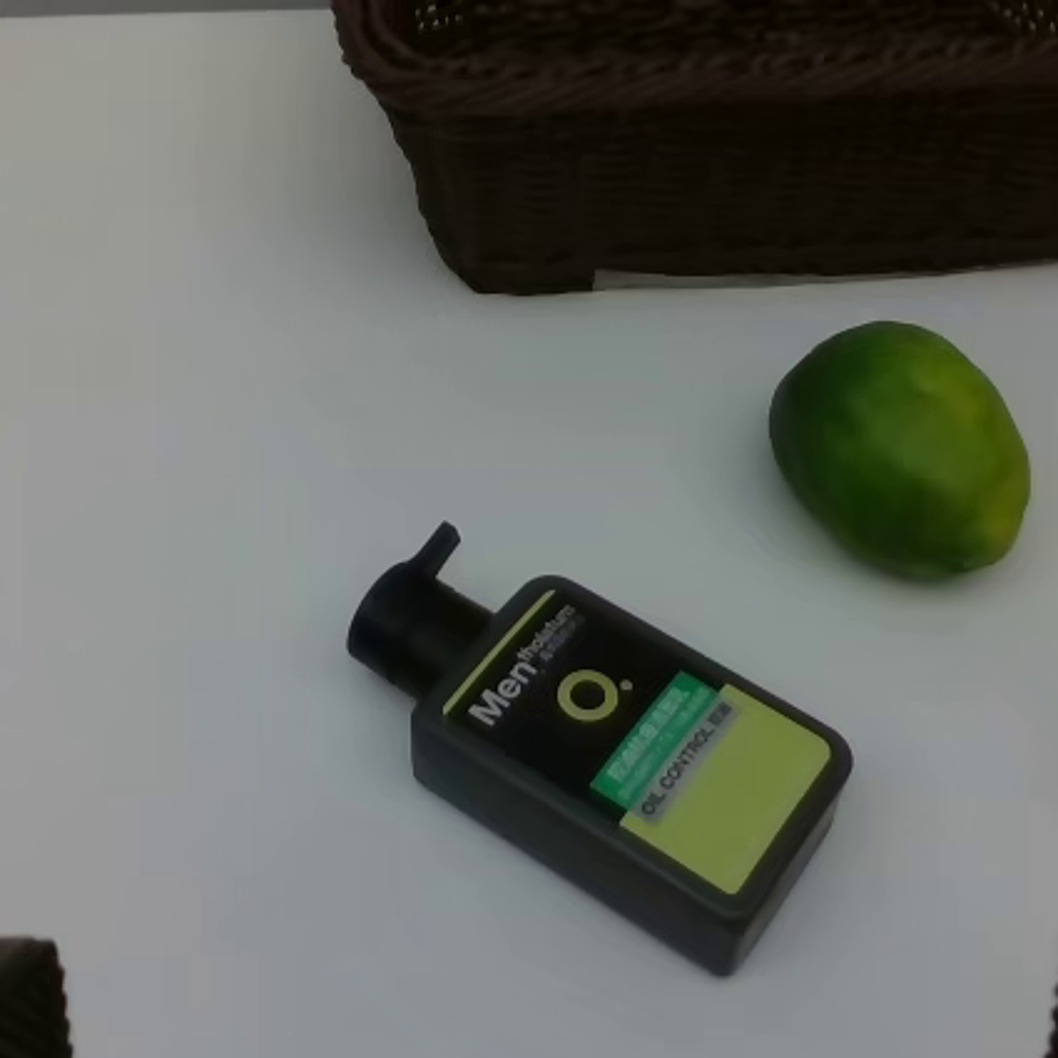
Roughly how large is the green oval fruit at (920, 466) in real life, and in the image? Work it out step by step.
Real size: about 8.3 cm
Edge pixels: (810, 355), (1005, 551)
Apparent size = sqrt((1005 - 810)^2 + (551 - 355)^2) = 276 px
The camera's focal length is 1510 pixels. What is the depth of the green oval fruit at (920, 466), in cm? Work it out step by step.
Depth = focal length * real size / apparent size = 1510 * 8.3 / 276 = 45.4 cm
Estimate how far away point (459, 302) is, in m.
0.552
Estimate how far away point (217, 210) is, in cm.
57.9
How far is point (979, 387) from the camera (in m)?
0.453
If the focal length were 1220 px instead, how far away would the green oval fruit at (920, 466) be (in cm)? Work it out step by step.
Depth = focal length * real size / apparent size = 1220 * 8.3 / 276 = 36.7 cm
